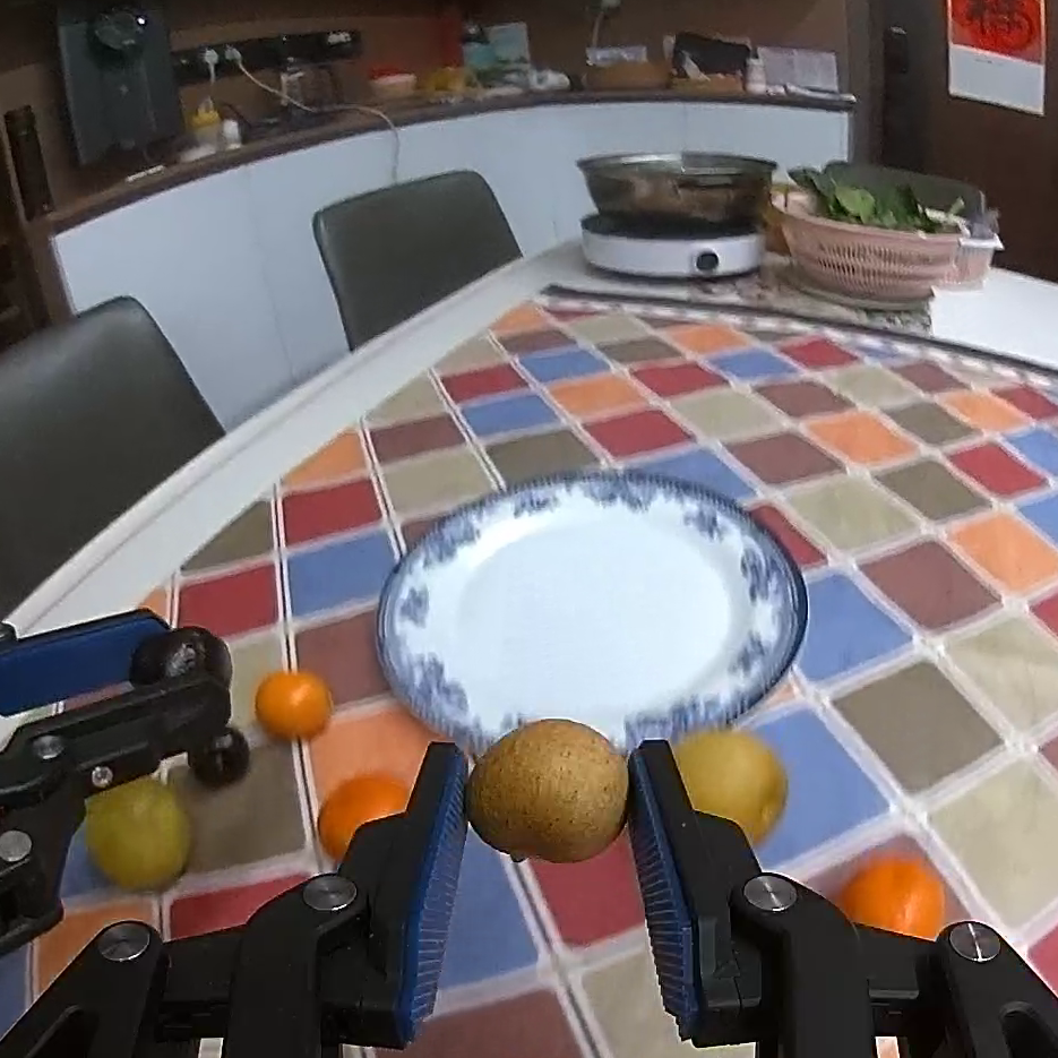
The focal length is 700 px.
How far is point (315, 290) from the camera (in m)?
1.216
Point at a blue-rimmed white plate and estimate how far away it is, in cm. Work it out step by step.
Pixel: (627, 604)
Endpoints: (379, 613), (805, 606)
Span in the image = sqrt((805 - 379)**2 + (613 - 606)**2) = 426 px
Actual span ~ 21.6 cm
Depth = focal length * actual span / span in the image = 700 * 21.6 / 426 = 35.5 cm
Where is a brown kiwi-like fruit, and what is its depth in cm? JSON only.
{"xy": [545, 793], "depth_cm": 10.7}
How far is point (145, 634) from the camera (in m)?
0.158
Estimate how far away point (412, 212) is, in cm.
94.6
